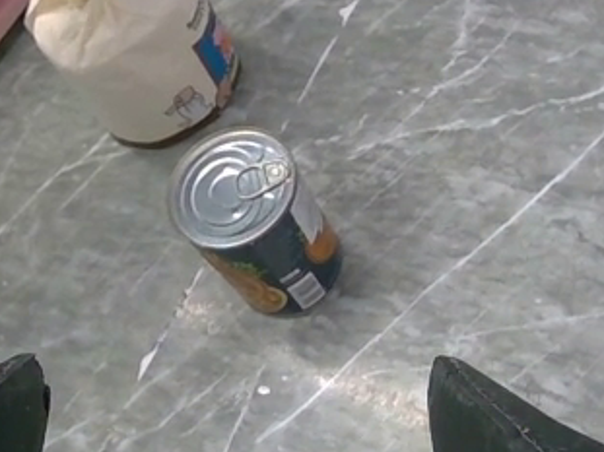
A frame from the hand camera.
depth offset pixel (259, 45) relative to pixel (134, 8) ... 4.5in
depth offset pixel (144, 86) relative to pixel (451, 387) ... 15.3in
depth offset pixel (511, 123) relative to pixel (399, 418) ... 2.6in
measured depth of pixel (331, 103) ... 21.9in
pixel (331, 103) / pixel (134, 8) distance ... 6.0in
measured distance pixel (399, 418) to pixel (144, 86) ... 10.8in
